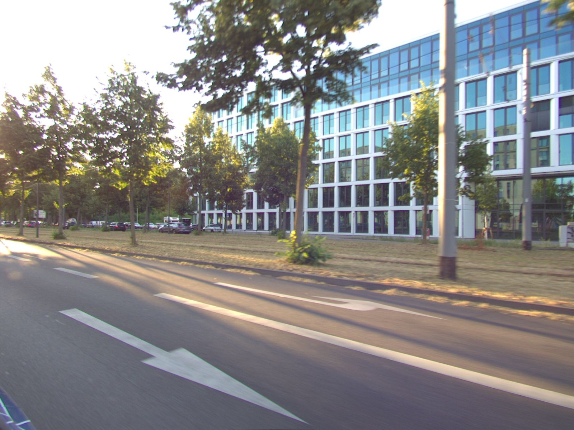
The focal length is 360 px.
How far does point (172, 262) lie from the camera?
462 inches

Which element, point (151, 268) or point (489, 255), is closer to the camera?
point (151, 268)

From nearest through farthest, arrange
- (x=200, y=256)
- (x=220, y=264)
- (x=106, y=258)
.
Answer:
(x=220, y=264)
(x=200, y=256)
(x=106, y=258)

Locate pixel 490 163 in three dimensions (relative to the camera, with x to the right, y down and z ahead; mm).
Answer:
(9627, -2340, 17147)

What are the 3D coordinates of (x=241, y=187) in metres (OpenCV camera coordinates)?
(-6.34, -3.75, 49.48)

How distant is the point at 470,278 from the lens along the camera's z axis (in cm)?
762

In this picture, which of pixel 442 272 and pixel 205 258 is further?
pixel 205 258

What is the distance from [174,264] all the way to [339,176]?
41181 millimetres

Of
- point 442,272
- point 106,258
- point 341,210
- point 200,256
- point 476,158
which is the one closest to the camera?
point 442,272

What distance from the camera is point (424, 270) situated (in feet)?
32.1

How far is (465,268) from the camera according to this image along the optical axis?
10110 mm

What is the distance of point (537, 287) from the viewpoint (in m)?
6.88

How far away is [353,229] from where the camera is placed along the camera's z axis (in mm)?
43705

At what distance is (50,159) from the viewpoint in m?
23.5

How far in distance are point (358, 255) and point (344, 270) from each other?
5403 millimetres

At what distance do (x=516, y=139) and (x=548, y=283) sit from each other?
116 feet

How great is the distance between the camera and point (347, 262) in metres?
11.8

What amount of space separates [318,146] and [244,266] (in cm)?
1727

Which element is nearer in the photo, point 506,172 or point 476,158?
point 476,158

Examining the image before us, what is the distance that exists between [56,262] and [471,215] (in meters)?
39.9

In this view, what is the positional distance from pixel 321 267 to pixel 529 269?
5771 millimetres

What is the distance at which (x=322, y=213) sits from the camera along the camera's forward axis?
51698 mm

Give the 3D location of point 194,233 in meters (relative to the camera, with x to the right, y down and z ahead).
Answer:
(-8.18, 1.59, 31.52)
